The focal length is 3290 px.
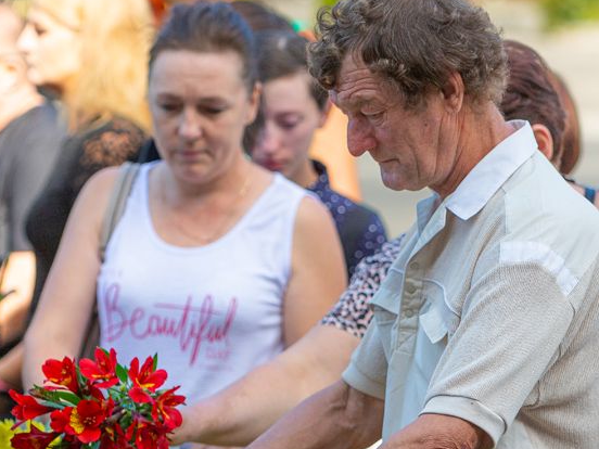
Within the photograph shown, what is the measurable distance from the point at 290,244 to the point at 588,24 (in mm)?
61258

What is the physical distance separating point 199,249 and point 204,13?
0.56 m

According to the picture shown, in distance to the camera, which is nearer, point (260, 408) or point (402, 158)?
point (402, 158)

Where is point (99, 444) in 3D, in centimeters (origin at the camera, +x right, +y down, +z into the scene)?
(-33, 36, 545)

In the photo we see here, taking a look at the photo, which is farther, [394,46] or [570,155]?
[570,155]

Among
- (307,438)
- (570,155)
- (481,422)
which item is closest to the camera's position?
(481,422)

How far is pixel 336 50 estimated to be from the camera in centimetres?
483

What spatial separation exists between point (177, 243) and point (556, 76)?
107cm

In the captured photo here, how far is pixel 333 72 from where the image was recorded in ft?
16.0

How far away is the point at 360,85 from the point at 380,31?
93mm

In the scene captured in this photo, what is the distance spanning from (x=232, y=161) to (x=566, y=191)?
2629 millimetres

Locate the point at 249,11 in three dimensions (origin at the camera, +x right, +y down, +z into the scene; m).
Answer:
(-0.15, -0.61, 9.49)

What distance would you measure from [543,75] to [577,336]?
1545mm

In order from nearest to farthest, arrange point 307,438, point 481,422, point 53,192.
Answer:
1. point 481,422
2. point 307,438
3. point 53,192

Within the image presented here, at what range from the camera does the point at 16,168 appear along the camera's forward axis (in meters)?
10.3

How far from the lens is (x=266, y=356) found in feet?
23.6

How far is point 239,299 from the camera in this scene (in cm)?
713

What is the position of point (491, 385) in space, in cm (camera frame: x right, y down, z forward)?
(26, 22, 444)

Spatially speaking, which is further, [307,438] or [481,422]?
[307,438]

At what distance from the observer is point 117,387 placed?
5480mm

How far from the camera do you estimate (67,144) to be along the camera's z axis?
868cm

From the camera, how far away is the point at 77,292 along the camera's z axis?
23.6 ft

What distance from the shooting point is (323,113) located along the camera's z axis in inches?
362
